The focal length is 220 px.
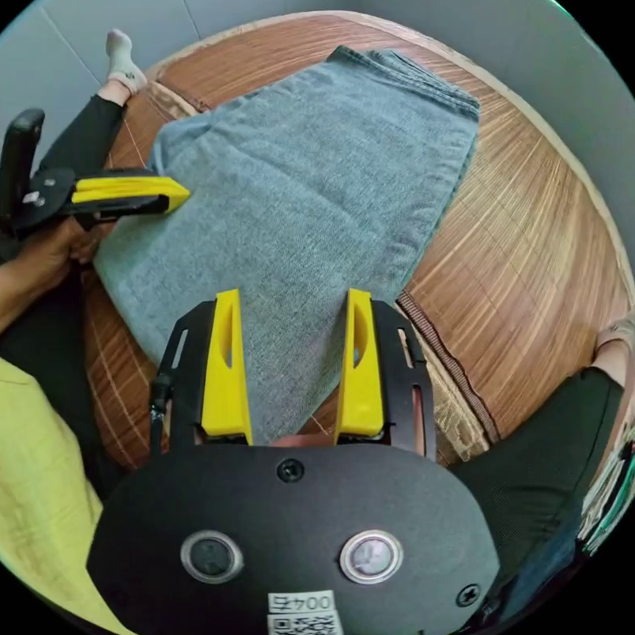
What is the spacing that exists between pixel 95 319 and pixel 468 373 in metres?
0.520

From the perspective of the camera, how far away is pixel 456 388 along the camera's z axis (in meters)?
0.218

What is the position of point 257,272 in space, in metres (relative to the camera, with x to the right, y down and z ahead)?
(-0.058, -0.043, 0.205)

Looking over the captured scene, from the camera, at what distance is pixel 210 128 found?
0.223 m

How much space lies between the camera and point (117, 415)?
221 millimetres

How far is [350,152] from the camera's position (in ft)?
0.732

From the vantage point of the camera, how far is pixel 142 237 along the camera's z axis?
0.211 m

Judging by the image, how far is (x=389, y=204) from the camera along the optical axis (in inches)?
8.33

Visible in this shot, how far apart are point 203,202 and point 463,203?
325mm

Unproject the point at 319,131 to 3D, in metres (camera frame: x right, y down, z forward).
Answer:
(0.008, -0.239, 0.226)

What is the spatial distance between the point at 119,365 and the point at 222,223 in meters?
0.243

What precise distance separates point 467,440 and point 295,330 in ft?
0.806

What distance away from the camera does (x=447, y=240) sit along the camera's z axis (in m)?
0.231

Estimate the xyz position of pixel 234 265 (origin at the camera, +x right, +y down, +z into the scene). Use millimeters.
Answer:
(-83, -52, 207)

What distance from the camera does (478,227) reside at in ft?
0.746

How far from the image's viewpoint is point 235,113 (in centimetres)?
22.7

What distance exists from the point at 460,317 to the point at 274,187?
25.5cm

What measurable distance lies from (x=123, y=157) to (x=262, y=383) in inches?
19.73
